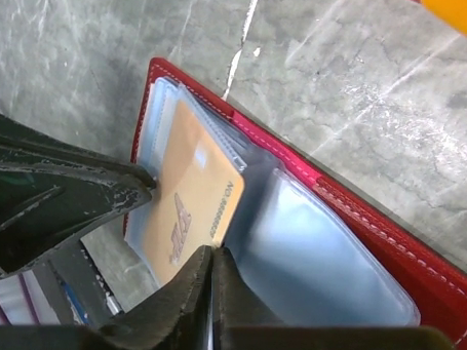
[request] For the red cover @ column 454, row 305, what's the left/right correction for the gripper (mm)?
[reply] That's 62 millimeters right.
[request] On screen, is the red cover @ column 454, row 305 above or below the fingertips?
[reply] In the 2D image, the red cover @ column 454, row 305 is below the fingertips.
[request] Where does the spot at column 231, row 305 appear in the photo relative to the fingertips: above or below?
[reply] In the photo, the spot at column 231, row 305 is below the fingertips.
